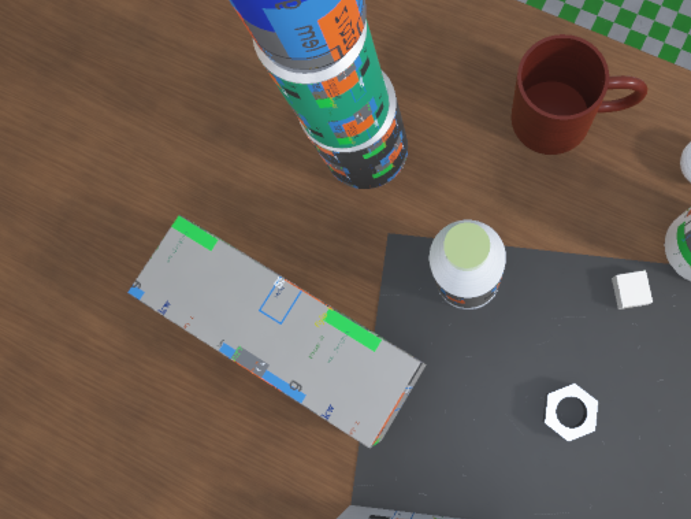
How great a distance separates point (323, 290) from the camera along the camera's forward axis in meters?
0.615

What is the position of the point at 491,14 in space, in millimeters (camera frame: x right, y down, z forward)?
(133, -222, 631)

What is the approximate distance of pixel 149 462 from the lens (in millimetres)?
615

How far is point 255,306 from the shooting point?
547 millimetres

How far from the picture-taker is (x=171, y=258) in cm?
56.5

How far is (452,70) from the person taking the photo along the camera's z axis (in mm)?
629

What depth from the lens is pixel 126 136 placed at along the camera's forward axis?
67.1 centimetres

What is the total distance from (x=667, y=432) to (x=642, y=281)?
12.1 cm

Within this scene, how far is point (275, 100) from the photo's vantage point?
2.140ft

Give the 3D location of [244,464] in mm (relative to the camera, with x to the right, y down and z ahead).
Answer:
(-82, 169, 601)

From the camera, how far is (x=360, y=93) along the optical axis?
0.439 meters

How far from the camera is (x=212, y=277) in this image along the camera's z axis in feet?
1.827

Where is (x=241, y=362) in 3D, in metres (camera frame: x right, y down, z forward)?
(-0.076, 0.076, 0.542)
